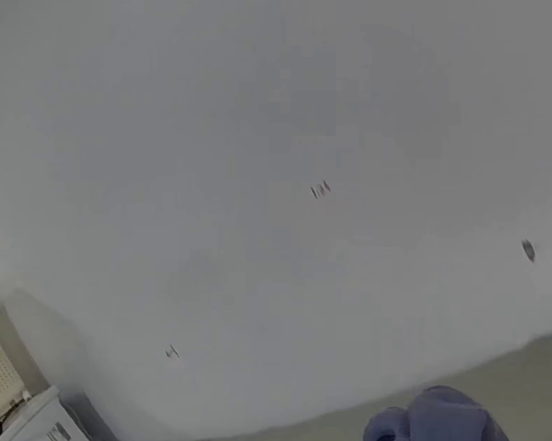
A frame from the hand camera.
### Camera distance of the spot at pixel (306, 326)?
~0.909 meters

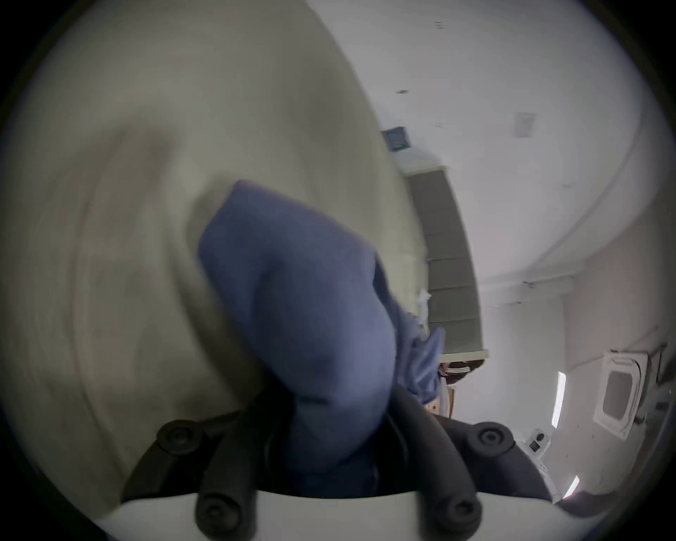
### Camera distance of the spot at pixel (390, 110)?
~0.819 meters

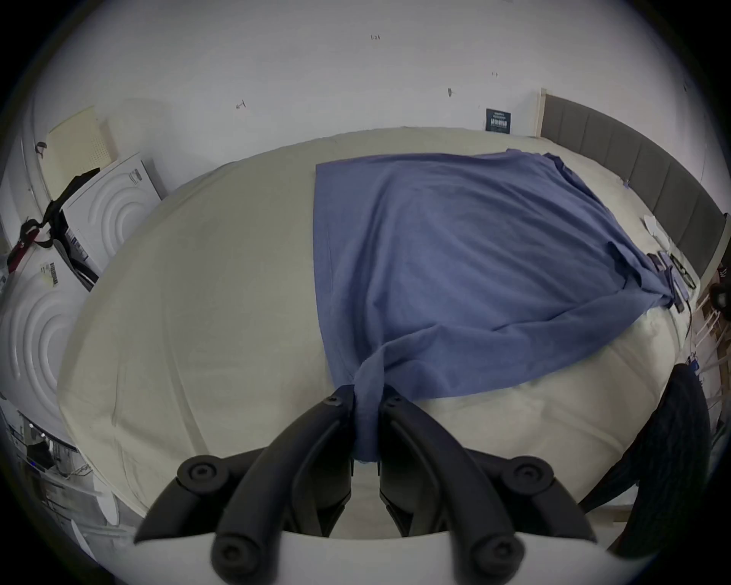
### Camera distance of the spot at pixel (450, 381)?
~0.132 meters

